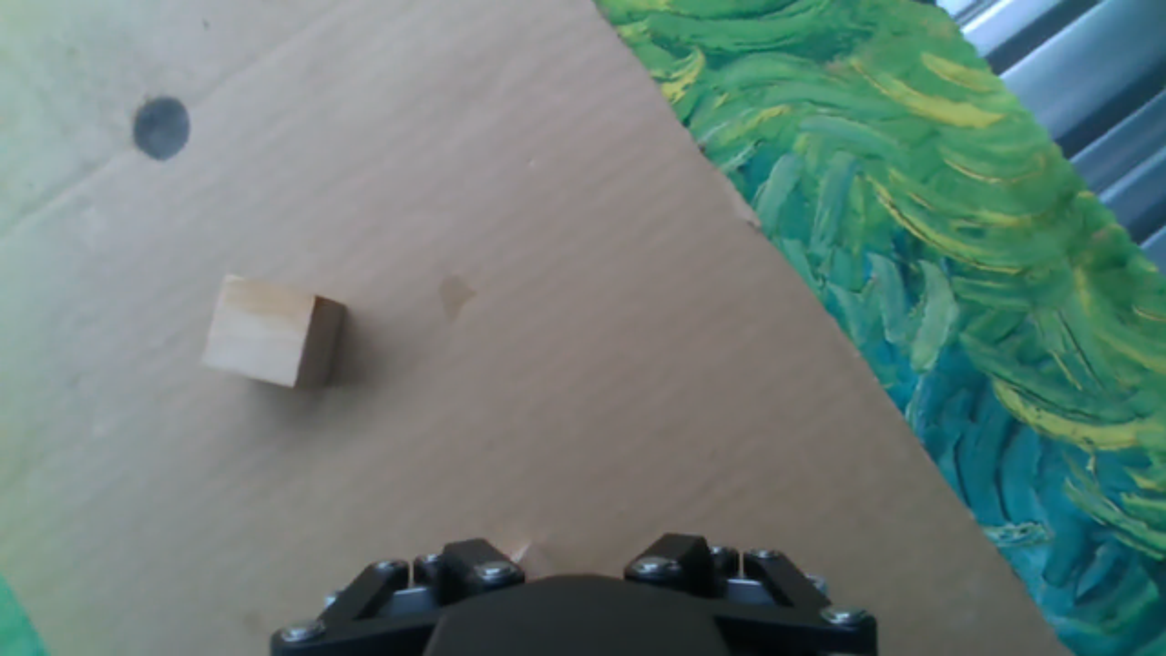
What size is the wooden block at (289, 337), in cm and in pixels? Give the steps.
Physical size ≈ 3.8 cm
Endpoints: (214, 318), (332, 349)
Apparent size = √((332 - 214)² + (349 - 318)²) = 122 px
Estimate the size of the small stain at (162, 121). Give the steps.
Physical size ≈ 2.2 cm
Endpoints: (162, 99), (162, 159)
Apparent size = 159 - 99 = 60 px
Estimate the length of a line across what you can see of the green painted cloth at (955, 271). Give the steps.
Physical size ≈ 10.3 cm
Endpoints: (855, 346), (1079, 180)
Apparent size = √((1079 - 855)² + (346 - 180)²) = 279 px
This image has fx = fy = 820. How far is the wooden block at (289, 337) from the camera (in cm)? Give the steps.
Distance from the camera = focal length × physical size / apparent size = 820 × 3.8 / 122 = 25.5 cm
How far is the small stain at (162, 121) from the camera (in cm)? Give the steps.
Distance from the camera = focal length × physical size / apparent size = 820 × 2.2 / 60 = 30.1 cm
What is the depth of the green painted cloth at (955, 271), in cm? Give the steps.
Distance from the camera = focal length × physical size / apparent size = 820 × 10.3 / 279 = 30.3 cm
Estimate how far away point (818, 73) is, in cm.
30.5
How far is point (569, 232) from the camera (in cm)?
29.5
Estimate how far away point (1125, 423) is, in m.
0.294
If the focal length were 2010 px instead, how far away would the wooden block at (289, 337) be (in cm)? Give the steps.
Distance from the camera = focal length × physical size / apparent size = 2010 × 3.8 / 122 = 62.6 cm
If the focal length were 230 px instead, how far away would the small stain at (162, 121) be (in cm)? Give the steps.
Distance from the camera = focal length × physical size / apparent size = 230 × 2.2 / 60 = 8.4 cm
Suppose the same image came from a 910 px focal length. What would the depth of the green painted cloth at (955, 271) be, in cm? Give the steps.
Distance from the camera = focal length × physical size / apparent size = 910 × 10.3 / 279 = 33.6 cm
